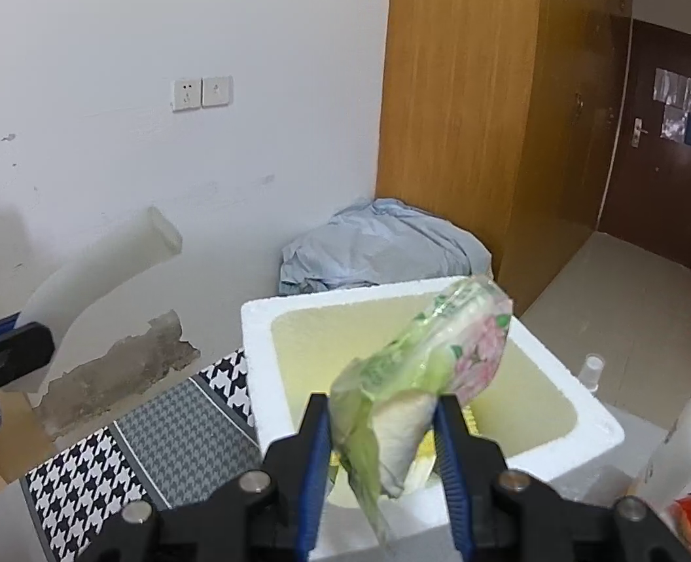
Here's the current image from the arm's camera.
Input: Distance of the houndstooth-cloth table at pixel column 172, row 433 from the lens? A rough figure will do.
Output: 14 in
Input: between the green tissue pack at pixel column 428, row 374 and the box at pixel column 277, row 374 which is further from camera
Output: the box
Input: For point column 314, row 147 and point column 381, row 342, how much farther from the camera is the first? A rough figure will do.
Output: 40 in
